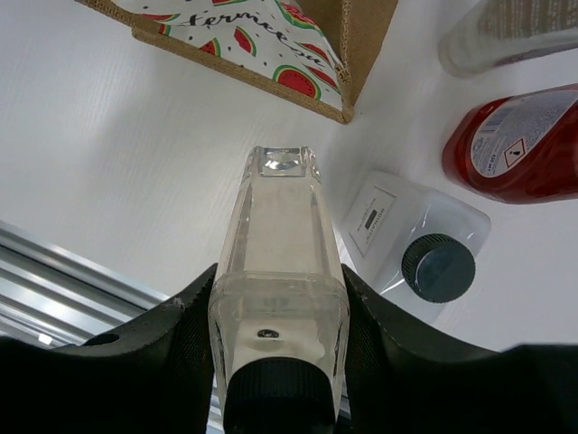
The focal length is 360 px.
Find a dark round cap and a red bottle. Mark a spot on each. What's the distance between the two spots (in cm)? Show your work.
Dark round cap: at (438, 266), depth ≈ 18.1 cm
Red bottle: at (512, 149), depth ≈ 24.4 cm
Gap across the image ≈ 10.8 cm
Depth gap = 24.4 − 18.1 = 6.3 cm
Straight-line distance = √(gap across the image² + depth gap²) = √(10.8² + 6.3²) = 12.5 cm
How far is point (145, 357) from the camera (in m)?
0.06
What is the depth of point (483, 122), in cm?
29.9
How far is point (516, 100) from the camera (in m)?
0.28
